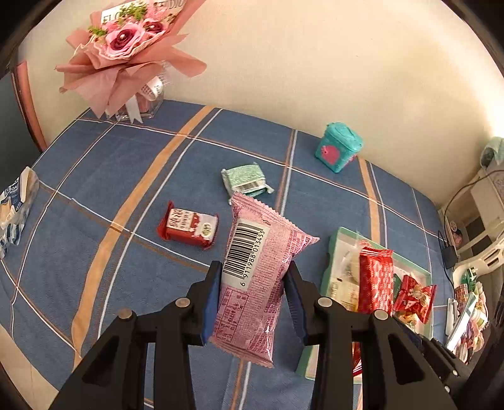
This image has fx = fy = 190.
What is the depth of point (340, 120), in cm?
43.1
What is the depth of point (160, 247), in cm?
24.2
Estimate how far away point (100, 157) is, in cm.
29.3
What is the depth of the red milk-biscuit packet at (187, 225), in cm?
25.5
